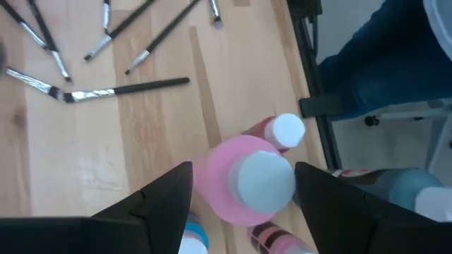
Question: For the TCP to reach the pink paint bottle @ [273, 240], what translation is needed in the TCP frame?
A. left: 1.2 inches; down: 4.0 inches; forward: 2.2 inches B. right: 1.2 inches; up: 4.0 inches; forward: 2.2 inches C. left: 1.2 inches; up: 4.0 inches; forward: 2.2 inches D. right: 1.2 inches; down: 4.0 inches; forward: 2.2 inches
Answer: D

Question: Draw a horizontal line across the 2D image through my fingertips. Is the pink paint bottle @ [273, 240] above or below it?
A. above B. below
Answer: B

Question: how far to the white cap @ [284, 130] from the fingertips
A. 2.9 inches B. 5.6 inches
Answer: A

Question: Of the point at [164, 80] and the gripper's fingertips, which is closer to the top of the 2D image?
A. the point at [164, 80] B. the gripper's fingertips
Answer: A

